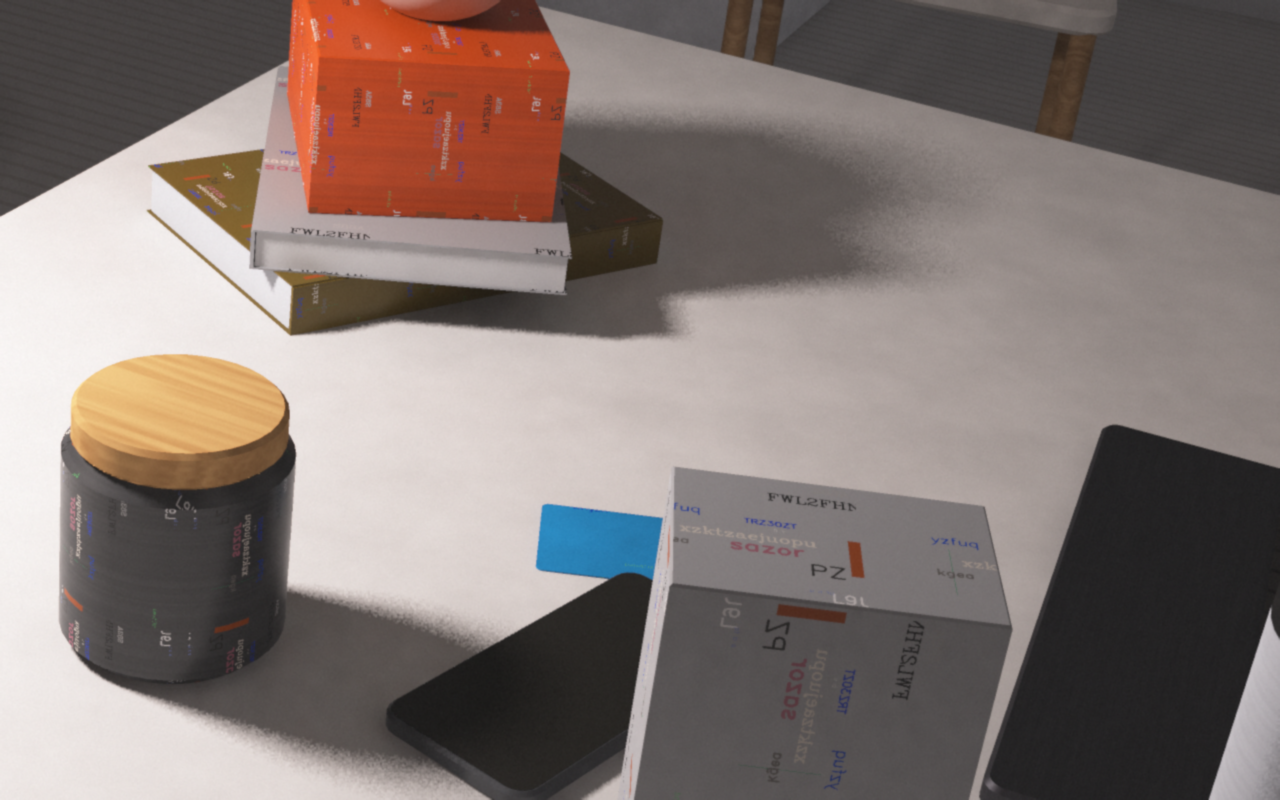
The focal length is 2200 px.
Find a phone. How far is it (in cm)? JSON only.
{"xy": [536, 697], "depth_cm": 82.9}
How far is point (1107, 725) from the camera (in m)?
0.86
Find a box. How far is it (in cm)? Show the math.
Location: (426, 111)
Endpoints: (423, 217), (430, 21)
Size in pixels = sqrt((430 - 423)^2 + (217 - 21)^2) = 196 px
Physical size: about 9.9 cm
Depth = focal length * physical size / size in pixels = 2200 * 9.9 / 196 = 111.1 cm
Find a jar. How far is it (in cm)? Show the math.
Location: (175, 518)
Endpoints: (175, 683), (179, 354)
Size in pixels = sqrt((179 - 175)^2 + (683 - 354)^2) = 329 px
Physical size: about 12.3 cm
Depth = focal length * physical size / size in pixels = 2200 * 12.3 / 329 = 82.2 cm
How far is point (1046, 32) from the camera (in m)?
3.85
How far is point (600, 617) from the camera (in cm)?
88.2
